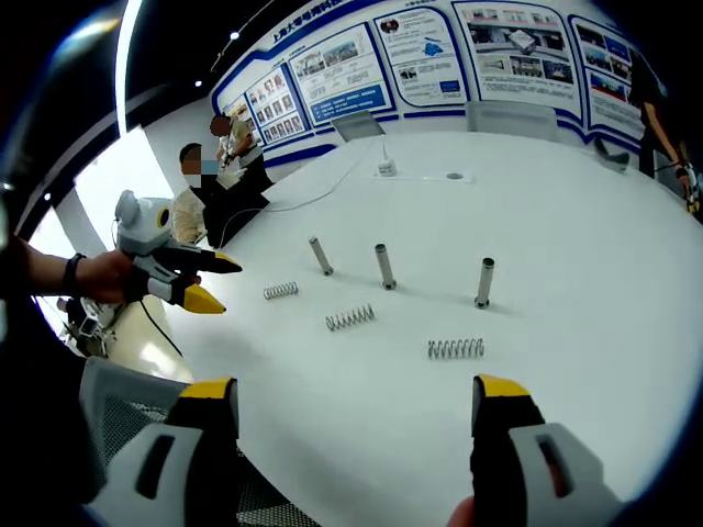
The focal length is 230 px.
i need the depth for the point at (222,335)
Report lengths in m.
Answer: 0.291m
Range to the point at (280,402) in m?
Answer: 0.197m
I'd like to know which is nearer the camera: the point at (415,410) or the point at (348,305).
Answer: the point at (415,410)
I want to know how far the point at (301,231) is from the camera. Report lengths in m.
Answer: 0.450m
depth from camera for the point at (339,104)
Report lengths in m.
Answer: 2.114m
